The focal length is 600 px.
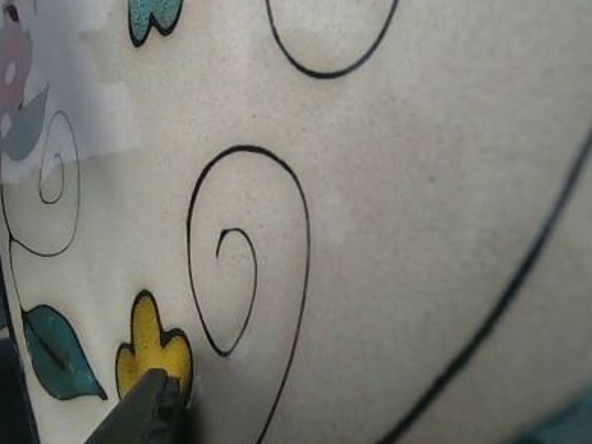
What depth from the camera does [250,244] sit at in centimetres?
9.4

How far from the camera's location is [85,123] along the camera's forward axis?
5.62 inches

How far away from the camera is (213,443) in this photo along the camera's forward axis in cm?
9.1

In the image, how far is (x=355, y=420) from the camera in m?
0.077

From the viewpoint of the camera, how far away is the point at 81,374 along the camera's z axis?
0.137 metres

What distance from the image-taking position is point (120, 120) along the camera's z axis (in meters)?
0.129

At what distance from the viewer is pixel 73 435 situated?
0.130 metres

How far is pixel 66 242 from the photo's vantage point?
0.493ft

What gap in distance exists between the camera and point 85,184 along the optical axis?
0.472ft
